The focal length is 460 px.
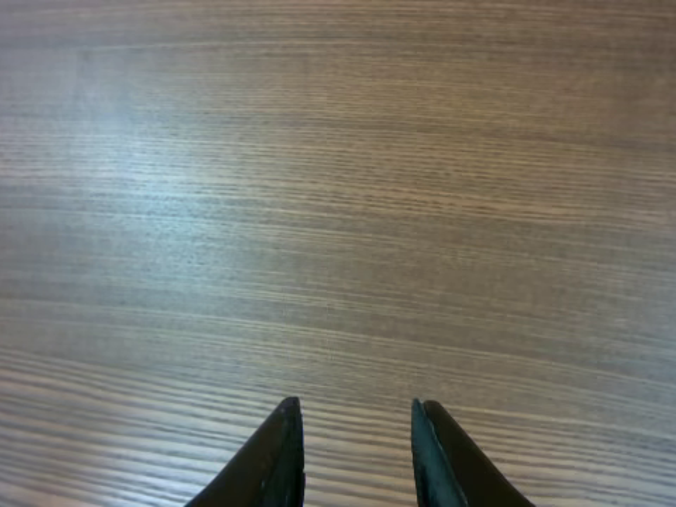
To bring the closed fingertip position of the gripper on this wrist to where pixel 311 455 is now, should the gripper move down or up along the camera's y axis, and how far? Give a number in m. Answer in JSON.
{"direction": "down", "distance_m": 0.096}

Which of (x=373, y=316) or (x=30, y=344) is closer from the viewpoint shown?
(x=373, y=316)

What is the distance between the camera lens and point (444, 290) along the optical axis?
285 mm

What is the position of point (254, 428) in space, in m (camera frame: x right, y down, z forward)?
(-0.054, 0.115, 0.304)

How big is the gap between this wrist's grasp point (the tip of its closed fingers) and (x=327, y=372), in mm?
206

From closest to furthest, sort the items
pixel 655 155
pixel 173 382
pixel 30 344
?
1. pixel 655 155
2. pixel 173 382
3. pixel 30 344

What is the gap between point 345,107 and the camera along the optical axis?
0.302 meters

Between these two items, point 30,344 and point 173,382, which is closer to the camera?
point 173,382

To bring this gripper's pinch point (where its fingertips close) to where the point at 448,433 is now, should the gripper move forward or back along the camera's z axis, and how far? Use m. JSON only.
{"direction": "back", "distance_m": 0.020}

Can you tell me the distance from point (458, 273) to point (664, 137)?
0.494 feet

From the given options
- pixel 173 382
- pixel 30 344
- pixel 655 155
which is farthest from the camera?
pixel 30 344

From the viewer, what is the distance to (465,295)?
0.282m

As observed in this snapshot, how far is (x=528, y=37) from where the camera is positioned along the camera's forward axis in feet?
0.926

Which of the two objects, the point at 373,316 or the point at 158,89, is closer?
the point at 373,316

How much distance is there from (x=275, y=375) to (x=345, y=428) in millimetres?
57

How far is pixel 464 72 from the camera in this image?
28.9 centimetres

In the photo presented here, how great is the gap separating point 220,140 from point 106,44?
0.378ft

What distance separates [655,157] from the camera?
0.265 metres

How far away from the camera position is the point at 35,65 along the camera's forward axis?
1.140 ft

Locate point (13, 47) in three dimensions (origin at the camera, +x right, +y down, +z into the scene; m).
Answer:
(-0.240, -0.153, 0.352)

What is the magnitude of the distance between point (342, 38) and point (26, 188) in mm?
251

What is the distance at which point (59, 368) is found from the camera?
1.088ft

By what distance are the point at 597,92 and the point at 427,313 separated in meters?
0.175

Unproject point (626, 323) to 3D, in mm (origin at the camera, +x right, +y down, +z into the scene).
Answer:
(174, 42, 264)

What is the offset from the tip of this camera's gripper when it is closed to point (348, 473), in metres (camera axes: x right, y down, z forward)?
(0.001, 0.106, 0.196)

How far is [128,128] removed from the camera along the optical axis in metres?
0.331

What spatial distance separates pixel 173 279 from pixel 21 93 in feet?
0.603
